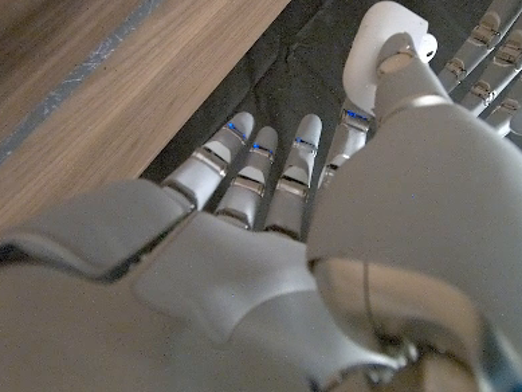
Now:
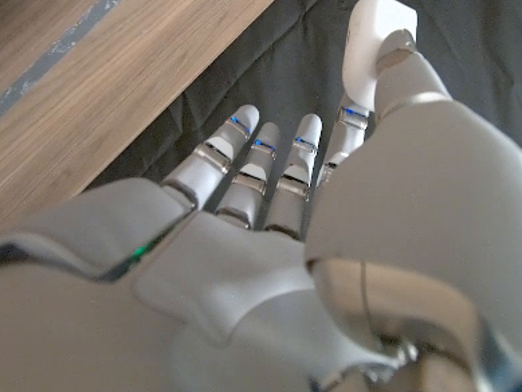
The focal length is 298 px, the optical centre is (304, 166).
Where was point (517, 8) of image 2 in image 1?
[444, 56]
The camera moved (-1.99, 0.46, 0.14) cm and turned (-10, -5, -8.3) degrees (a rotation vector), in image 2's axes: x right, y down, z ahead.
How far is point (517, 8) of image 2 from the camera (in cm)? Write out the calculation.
Match in image 1: (444, 56)
Lens distortion: small, but non-square pixels can throw off triangulation
Depth ≈ 67.7 cm
